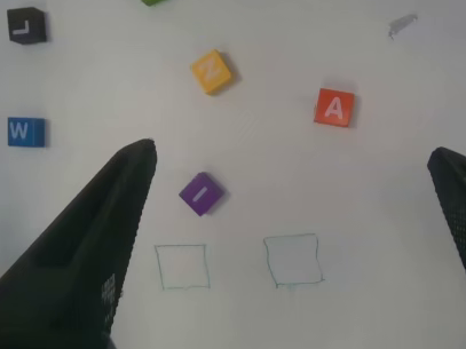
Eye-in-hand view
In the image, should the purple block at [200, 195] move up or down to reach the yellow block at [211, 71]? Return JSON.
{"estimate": "up"}
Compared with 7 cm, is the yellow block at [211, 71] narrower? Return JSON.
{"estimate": true}
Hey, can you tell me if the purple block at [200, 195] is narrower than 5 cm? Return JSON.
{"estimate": true}
